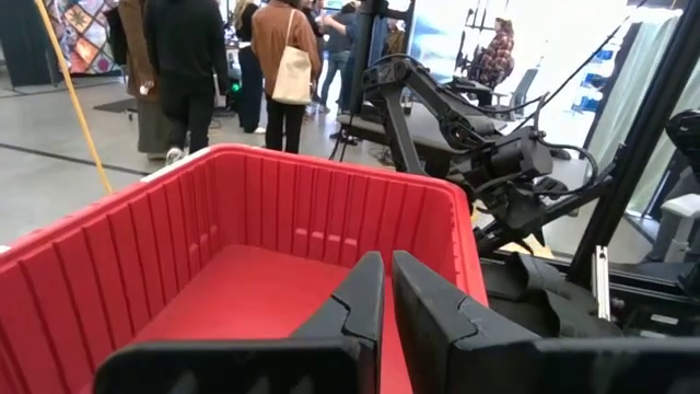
the surface at column 541, row 252 depth	79.5 centimetres.
est. distance the surface at column 541, row 252 to the surface at column 411, row 187	41.5 centimetres.
the surface at column 182, row 66 distance from lens	232.4 centimetres.
